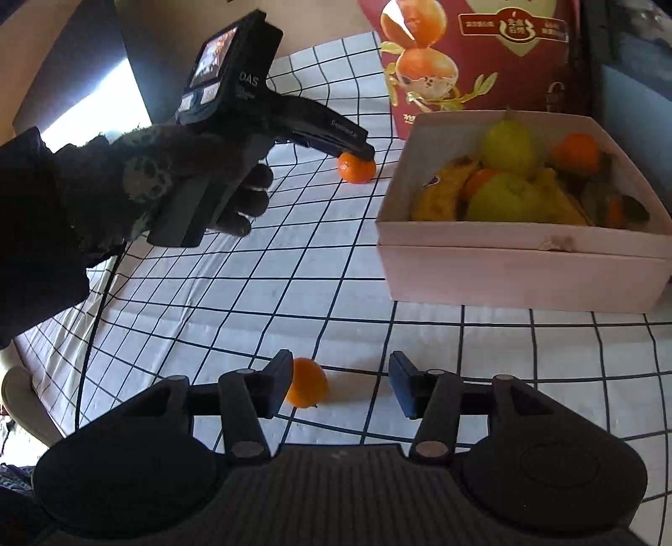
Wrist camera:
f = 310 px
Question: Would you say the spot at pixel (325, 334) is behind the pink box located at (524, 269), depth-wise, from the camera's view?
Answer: yes

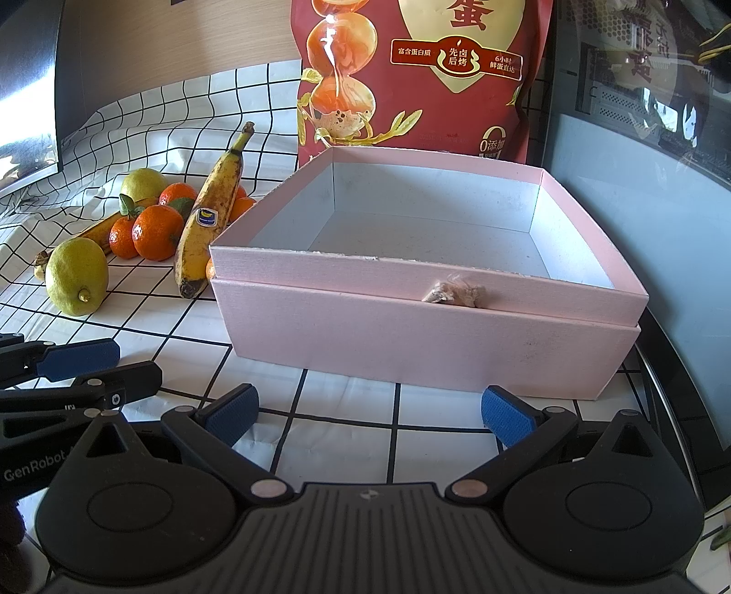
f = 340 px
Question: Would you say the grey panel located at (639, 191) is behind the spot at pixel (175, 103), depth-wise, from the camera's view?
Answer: no

